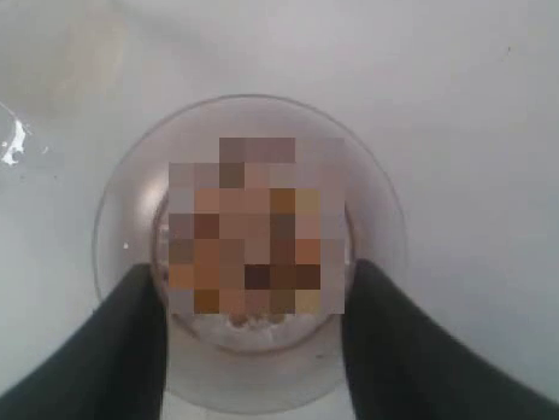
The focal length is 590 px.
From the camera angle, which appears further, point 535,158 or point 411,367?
point 535,158

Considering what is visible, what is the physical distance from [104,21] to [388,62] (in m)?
0.167

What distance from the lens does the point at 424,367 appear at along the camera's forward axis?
3.21 inches

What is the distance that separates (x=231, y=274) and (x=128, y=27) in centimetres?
27.3

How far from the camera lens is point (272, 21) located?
14.01 inches

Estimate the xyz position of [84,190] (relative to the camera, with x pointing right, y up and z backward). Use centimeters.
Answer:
(-11.2, 1.1, -33.5)

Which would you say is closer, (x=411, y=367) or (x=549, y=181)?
(x=411, y=367)

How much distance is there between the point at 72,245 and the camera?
0.331 m

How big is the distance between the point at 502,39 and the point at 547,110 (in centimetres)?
4.9

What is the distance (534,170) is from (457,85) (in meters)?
0.065

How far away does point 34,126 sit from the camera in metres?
0.338

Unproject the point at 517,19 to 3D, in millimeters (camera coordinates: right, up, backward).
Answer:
(143, 115, -364)

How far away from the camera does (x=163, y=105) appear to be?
0.344 meters

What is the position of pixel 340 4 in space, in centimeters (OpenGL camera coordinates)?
(3.7, 12.6, -36.0)

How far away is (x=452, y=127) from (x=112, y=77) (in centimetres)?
20.2

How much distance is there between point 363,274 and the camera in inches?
4.39

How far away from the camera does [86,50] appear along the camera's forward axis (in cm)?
29.5

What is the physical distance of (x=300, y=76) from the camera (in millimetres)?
352

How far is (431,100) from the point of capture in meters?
0.354
